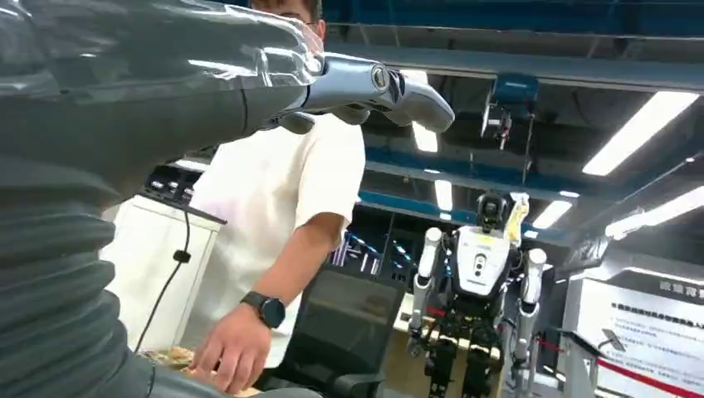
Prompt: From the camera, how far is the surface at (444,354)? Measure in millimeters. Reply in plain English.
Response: From the lens, the surface at (444,354) is about 2107mm away.

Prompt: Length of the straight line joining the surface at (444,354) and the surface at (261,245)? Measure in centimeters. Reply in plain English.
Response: The real-world distance between the surface at (444,354) and the surface at (261,245) is approximately 174.9cm.

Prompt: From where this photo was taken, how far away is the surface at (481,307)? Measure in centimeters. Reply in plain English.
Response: The surface at (481,307) appears at a camera distance of 201.8cm.

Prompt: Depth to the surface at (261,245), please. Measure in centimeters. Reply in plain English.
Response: The surface at (261,245) has a depth from the camera of 74.0cm.

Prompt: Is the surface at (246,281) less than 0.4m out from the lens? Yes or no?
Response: no

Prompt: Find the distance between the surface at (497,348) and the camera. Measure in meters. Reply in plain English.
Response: Looking through the camera, the surface at (497,348) is about 2.101m away.

